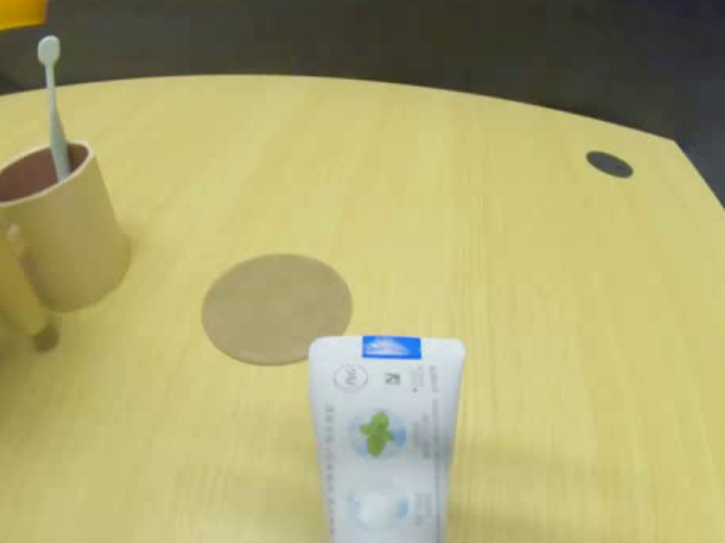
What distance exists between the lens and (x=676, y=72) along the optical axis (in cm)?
51.4

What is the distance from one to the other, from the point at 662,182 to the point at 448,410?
0.51m

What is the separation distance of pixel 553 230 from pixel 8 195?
1.321 feet

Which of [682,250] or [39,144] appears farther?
[39,144]

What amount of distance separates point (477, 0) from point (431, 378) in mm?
584

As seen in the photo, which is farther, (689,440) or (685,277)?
(685,277)

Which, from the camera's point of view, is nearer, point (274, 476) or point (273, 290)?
point (274, 476)

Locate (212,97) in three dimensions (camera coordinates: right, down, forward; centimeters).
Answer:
(-18.2, -24.7, 58.0)

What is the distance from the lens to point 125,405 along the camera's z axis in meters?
0.26

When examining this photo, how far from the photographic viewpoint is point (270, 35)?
601 millimetres

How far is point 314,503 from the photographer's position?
0.714 feet

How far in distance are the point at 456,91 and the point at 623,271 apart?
376 mm

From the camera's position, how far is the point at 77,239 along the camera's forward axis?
281 mm

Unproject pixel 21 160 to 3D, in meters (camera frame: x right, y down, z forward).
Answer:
(-0.227, -0.097, 0.283)

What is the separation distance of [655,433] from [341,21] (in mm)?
600

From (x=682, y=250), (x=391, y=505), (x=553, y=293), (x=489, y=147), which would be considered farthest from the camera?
(x=489, y=147)

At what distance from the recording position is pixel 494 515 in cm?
21.3

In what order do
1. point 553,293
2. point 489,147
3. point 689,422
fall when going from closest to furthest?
point 689,422 < point 553,293 < point 489,147

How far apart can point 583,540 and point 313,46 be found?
2.136ft

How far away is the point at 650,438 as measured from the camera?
247 mm

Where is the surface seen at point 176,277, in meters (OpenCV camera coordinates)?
(-0.127, 0.001, 0.335)

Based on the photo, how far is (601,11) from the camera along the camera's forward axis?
490 millimetres

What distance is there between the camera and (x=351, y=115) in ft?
1.77
